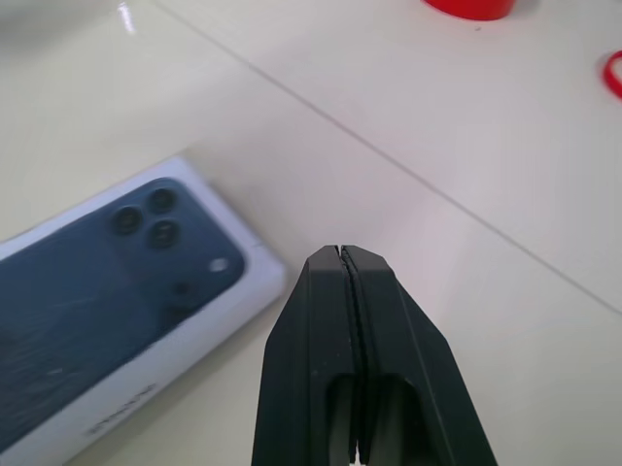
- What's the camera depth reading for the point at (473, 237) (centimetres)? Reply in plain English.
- It's 23.6 centimeters away.
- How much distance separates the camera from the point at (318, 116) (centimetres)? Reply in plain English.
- Around 28.5 centimeters.
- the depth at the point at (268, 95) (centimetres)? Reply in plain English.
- Maybe 29.4 centimeters.
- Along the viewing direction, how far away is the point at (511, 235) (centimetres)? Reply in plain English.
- 24.0 centimeters.
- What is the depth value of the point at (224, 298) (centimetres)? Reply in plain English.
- Estimated at 16.1 centimeters.
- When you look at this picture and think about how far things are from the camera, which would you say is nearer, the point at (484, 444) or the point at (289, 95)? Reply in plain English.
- The point at (484, 444) sits closer.
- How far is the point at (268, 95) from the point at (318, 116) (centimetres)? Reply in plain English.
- Around 4.3 centimeters.
